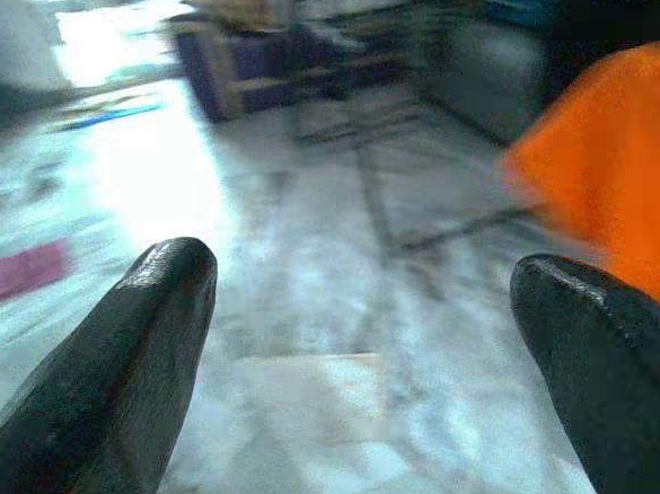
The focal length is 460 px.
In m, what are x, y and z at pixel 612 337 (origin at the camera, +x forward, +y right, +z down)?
(0.067, 0.042, 0.014)

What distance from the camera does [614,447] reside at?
0.225 feet

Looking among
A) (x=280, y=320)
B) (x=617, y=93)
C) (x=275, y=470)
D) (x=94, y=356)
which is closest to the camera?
(x=94, y=356)

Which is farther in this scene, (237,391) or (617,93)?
(237,391)

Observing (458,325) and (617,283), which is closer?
(617,283)

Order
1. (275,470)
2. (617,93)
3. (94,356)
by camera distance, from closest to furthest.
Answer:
1. (94,356)
2. (617,93)
3. (275,470)

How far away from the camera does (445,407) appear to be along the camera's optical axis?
2.954ft

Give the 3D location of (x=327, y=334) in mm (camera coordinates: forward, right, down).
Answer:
(1076, -5, 206)

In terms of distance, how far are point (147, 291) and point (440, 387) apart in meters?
0.939

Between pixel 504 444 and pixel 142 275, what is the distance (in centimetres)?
90.9

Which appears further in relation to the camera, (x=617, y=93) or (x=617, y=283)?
(x=617, y=93)

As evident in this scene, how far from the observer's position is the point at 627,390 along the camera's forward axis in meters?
0.064

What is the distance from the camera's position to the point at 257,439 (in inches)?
35.41

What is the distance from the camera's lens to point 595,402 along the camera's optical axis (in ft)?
0.237

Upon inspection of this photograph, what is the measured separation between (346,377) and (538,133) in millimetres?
740

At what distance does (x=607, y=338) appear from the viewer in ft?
0.223

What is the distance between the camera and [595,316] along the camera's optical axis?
0.232 feet

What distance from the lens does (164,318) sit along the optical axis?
0.235ft

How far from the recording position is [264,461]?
34.07 inches

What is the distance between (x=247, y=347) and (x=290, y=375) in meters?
0.136

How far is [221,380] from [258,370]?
3.30 inches

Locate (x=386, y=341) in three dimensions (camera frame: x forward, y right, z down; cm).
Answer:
(104.0, 13.0, 21.6)
